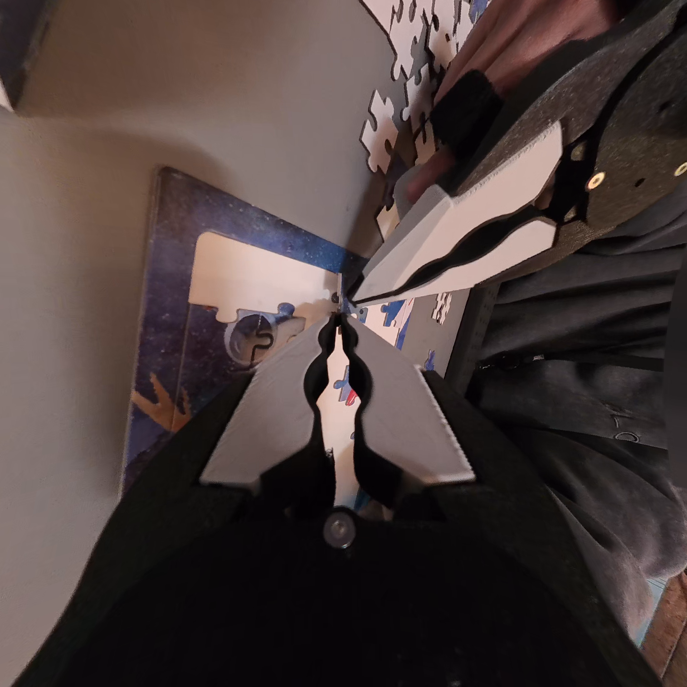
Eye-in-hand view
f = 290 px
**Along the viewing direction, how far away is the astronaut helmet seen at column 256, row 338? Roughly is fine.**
0.13 m

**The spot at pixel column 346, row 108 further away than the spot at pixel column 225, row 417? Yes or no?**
yes

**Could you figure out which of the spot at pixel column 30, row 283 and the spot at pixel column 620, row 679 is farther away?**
the spot at pixel column 30, row 283

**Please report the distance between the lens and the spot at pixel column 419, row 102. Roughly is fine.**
0.19 m

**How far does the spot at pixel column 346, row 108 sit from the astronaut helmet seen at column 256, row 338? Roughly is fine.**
0.12 m

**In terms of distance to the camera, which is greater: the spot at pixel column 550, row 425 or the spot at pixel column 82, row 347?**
the spot at pixel column 550, row 425

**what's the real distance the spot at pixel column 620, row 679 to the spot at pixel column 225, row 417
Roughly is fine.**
0.08 m

